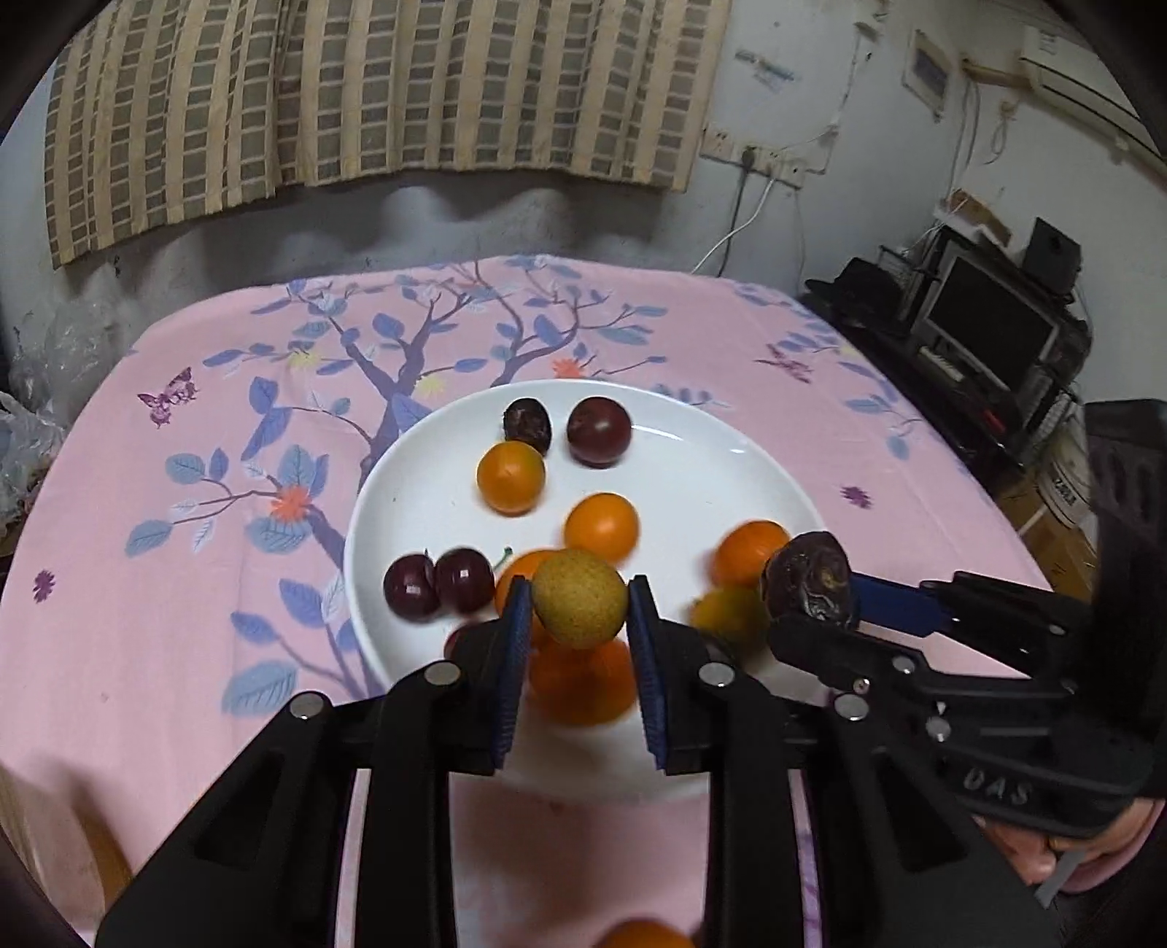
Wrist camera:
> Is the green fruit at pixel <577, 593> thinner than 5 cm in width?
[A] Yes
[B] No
[A] Yes
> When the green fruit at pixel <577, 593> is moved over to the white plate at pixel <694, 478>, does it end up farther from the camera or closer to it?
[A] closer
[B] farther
[B] farther
